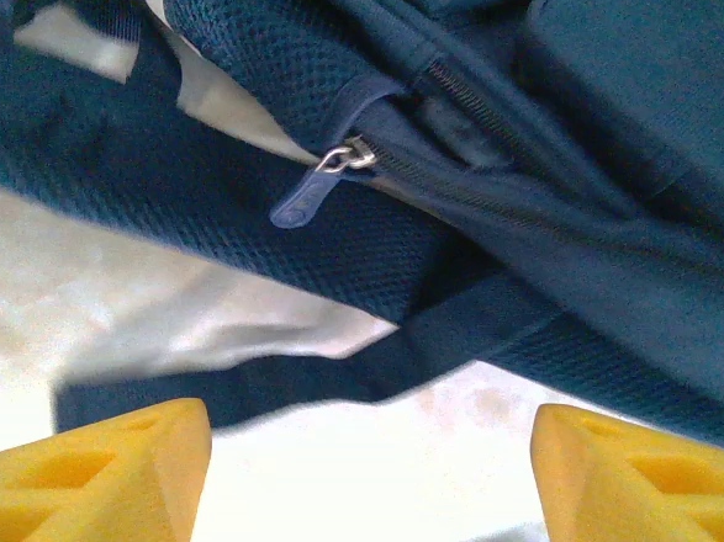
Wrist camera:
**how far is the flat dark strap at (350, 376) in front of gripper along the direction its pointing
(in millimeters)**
75 millimeters

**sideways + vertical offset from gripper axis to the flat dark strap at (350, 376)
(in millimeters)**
left by 7 millimeters, down by 51 millimeters

